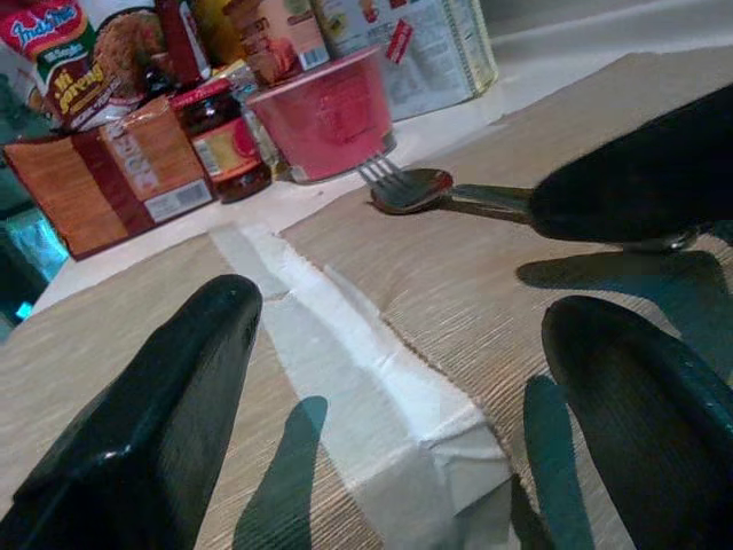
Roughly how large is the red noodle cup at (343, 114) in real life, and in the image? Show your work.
True size ≈ 10.1 cm
Endpoints: (276, 142), (385, 97)
Size in pixels = sqrt((385 - 276)^2 + (142 - 97)^2) = 118 px
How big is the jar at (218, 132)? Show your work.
True size ≈ 10.5 cm
Endpoints: (198, 88), (248, 195)
Size in pixels = sqrt((248 - 198)^2 + (195 - 88)^2) = 118 px
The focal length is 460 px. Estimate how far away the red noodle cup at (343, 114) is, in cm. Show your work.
Distance from the camera = focal length * true size / size in pixels = 460 * 10.1 / 118 = 39.4 cm
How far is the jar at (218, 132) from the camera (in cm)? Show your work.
Distance from the camera = focal length * true size / size in pixels = 460 * 10.5 / 118 = 40.9 cm
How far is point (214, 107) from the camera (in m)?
0.426
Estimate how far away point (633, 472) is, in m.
0.073
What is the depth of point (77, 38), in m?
0.423
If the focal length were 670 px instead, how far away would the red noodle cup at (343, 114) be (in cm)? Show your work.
Distance from the camera = focal length * true size / size in pixels = 670 * 10.1 / 118 = 57.3 cm
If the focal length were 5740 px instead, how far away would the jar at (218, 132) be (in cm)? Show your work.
Distance from the camera = focal length * true size / size in pixels = 5740 * 10.5 / 118 = 510.8 cm
